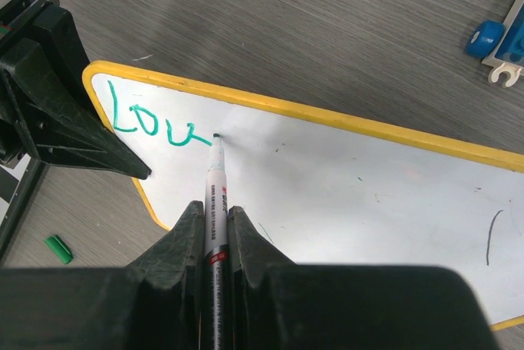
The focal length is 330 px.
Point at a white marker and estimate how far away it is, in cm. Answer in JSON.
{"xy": [215, 335], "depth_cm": 9.0}
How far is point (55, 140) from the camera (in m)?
0.22
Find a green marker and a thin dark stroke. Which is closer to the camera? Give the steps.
Green marker: pixel (54, 243), depth: about 40.8 cm
Thin dark stroke: pixel (501, 209), depth: about 14.8 cm
Comparison: 14.8 < 40.8
Closer: thin dark stroke
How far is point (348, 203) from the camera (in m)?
0.19
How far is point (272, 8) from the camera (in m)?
0.32
